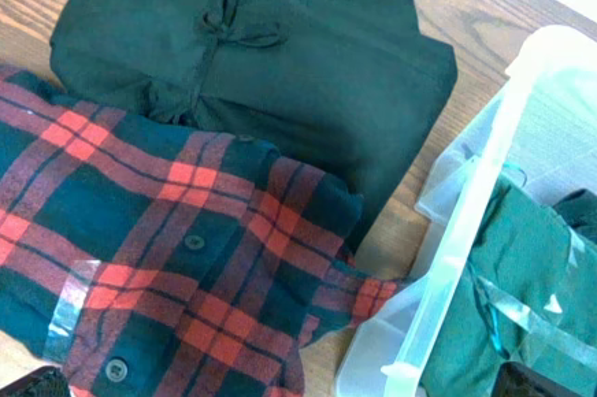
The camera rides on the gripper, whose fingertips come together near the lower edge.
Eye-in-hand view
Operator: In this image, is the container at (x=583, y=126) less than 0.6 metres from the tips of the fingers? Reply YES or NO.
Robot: YES
